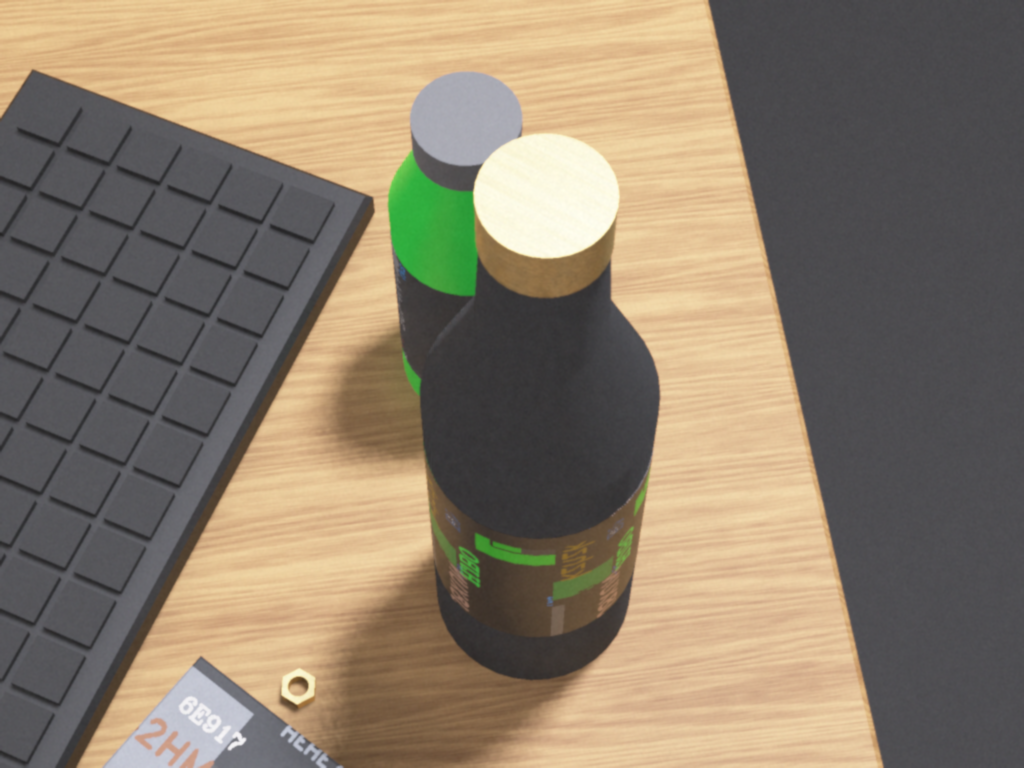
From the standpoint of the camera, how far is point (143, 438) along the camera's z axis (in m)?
0.631

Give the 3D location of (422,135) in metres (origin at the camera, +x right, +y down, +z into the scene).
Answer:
(-0.024, -0.066, 0.533)

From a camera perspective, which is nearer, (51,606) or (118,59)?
(51,606)

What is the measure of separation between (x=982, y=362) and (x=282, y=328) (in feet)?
3.179

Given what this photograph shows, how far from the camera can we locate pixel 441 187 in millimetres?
545

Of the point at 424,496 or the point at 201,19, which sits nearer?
the point at 424,496

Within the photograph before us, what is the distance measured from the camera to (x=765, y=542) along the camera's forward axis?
63.1 cm

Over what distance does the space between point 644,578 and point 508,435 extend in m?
0.166

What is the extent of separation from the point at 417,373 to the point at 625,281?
0.082 m

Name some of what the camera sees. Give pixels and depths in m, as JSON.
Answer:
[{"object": "bottle", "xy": [539, 421], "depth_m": 0.468}]

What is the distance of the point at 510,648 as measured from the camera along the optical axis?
0.587 metres

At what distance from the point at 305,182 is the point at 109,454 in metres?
0.116

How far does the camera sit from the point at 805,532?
63.3cm

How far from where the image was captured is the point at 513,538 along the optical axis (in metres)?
0.510

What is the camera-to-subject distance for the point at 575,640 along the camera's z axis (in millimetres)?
586

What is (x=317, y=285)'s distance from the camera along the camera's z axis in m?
0.656

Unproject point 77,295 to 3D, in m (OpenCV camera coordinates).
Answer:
(-0.140, -0.029, 0.650)

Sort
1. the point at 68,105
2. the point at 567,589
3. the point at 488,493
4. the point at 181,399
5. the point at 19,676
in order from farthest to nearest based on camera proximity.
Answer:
the point at 68,105, the point at 181,399, the point at 19,676, the point at 567,589, the point at 488,493
